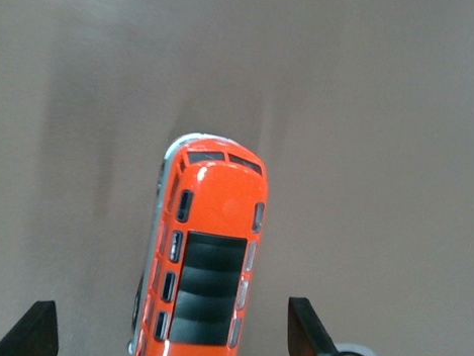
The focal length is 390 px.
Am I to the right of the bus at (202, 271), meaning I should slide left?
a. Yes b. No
b
